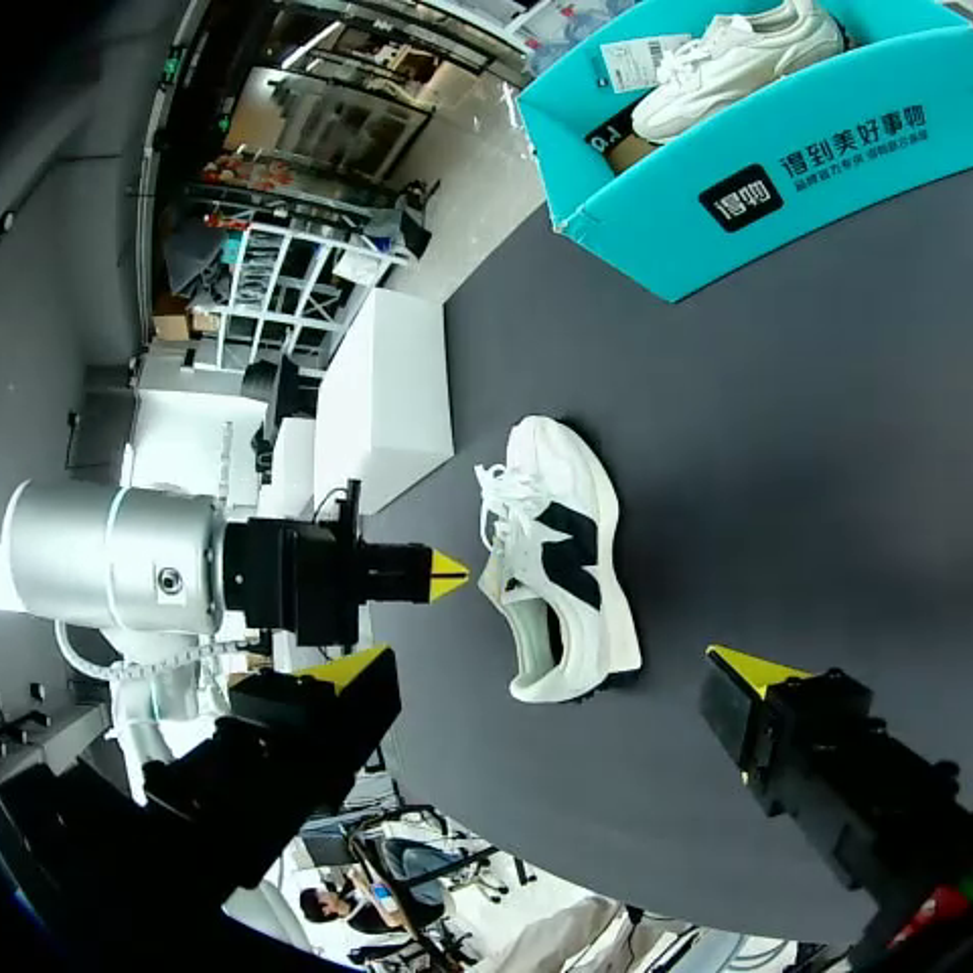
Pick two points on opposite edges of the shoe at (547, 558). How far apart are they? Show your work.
Physical size ≈ 11.8 cm
Endpoints: (487, 568), (611, 549)
Size in pixels = √((611 − 487)² + (568 − 549)²) = 125 px
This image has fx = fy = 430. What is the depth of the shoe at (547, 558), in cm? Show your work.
Depth = focal length × physical size / size in pixels = 430 × 11.8 / 125 = 40.6 cm
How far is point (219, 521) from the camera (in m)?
0.216
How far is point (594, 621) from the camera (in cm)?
36.1
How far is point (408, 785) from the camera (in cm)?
81.6
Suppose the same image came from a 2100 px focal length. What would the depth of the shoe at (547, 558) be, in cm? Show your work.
Depth = focal length × physical size / size in pixels = 2100 × 11.8 / 125 = 198.2 cm
